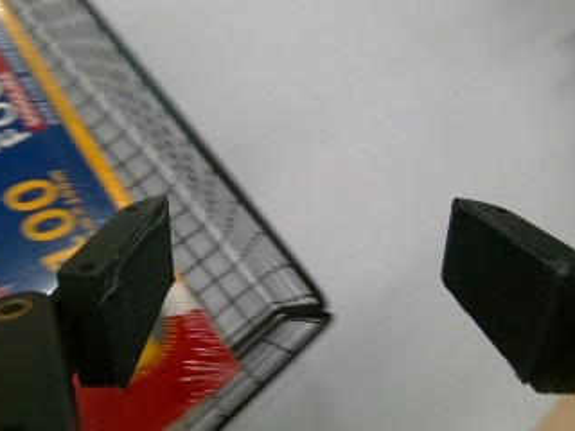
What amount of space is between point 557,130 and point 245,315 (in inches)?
9.43

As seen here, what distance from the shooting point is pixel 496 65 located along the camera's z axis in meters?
0.271

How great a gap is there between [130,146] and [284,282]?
0.111 m

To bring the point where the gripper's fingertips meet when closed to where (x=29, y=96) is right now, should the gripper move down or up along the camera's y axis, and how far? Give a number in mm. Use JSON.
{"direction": "up", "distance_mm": 46}

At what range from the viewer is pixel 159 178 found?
0.680ft

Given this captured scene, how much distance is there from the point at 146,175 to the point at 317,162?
0.096m

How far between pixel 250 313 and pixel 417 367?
94 mm

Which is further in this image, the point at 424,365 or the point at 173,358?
the point at 424,365

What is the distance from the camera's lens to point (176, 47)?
227mm

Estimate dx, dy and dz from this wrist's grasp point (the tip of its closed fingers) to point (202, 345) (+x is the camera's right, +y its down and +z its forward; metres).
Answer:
(-0.035, 0.044, 0.023)

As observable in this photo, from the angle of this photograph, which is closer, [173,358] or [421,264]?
[173,358]

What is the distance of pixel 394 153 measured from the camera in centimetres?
23.9

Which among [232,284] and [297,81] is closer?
[232,284]

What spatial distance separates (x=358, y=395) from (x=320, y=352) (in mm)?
29

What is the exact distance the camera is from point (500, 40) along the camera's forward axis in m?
0.278

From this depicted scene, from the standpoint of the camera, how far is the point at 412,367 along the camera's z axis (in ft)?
0.690

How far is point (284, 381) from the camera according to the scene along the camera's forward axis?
0.196 m

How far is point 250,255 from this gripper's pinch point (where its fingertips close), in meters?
0.098

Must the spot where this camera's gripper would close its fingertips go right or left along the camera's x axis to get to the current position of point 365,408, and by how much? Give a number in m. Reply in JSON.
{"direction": "right", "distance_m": 0.035}

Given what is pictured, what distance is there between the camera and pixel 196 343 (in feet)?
0.443

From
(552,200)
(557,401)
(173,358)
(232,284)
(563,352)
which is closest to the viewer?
(563,352)

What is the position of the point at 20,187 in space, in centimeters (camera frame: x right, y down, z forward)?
(-9.2, -1.0, 13.0)

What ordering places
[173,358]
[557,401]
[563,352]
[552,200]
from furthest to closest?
[552,200] → [557,401] → [173,358] → [563,352]

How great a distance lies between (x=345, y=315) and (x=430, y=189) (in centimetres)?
9.2

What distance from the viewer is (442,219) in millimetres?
234

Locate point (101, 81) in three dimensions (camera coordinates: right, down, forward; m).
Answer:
(-0.102, -0.073, 0.208)

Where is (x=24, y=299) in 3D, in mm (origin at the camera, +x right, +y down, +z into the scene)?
(-45, 14, 64)
